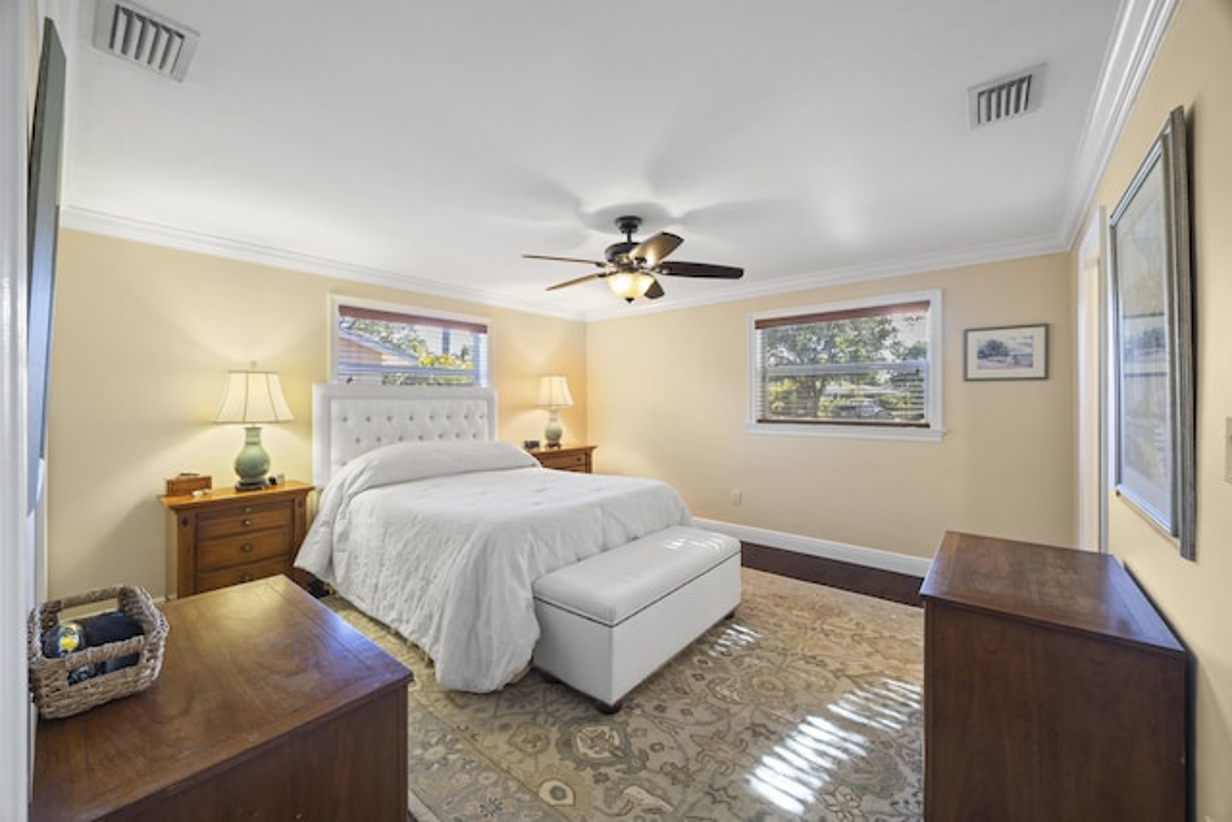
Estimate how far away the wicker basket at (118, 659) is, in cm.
94.8
